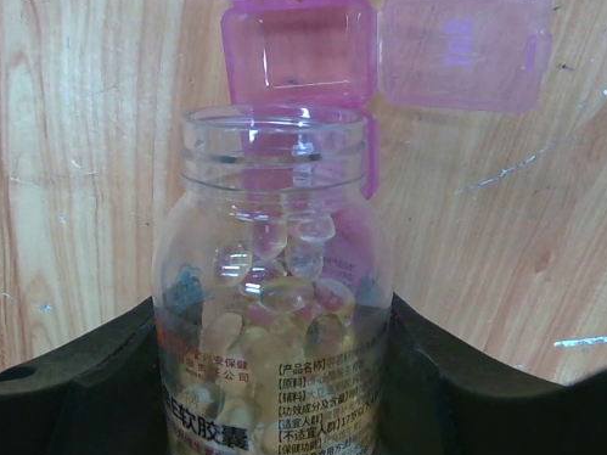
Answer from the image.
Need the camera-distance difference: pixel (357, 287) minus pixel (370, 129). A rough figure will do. approximately -0.06 metres
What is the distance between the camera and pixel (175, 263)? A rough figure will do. approximately 0.09 metres
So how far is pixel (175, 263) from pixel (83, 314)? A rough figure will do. approximately 0.11 metres
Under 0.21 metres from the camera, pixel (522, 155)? yes
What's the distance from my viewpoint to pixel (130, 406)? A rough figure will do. approximately 0.09 metres
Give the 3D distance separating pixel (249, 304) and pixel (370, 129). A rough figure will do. approximately 0.09 metres
